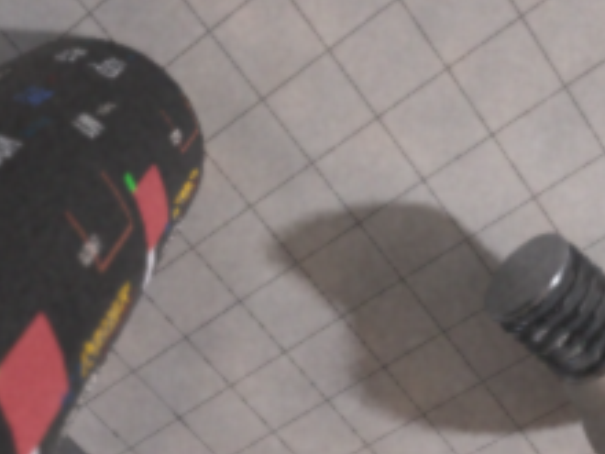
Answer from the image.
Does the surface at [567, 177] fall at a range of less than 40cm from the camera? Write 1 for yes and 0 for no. 1
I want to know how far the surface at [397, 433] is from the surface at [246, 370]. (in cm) 4.8
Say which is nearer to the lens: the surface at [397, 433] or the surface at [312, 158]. surface at [312, 158]
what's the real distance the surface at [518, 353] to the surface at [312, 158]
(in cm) 7.9
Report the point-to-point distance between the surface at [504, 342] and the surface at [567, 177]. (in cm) 4.9
